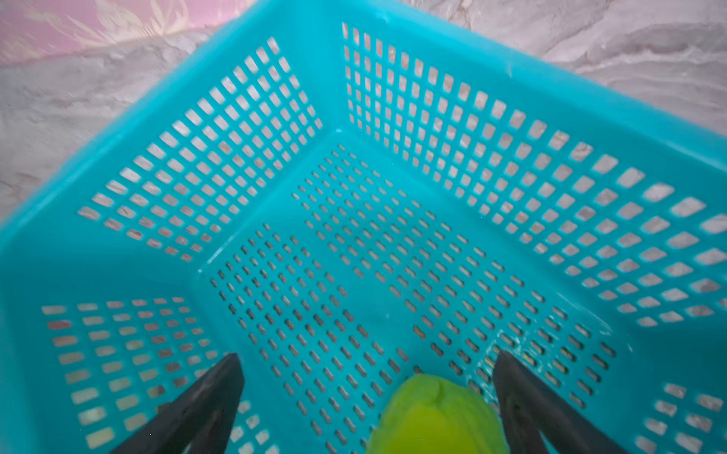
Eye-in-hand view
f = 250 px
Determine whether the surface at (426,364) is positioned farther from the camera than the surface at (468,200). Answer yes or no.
No.

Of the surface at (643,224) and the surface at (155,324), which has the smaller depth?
The surface at (643,224).

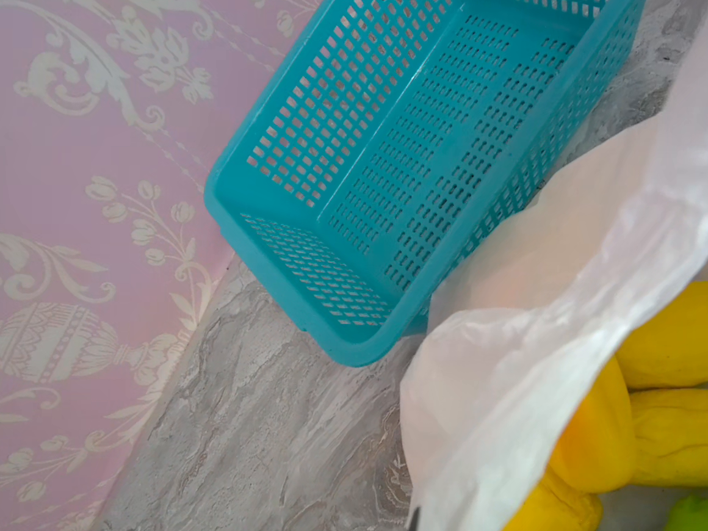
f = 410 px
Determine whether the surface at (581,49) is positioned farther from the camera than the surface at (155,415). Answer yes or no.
No.

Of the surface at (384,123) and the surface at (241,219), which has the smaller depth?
The surface at (241,219).

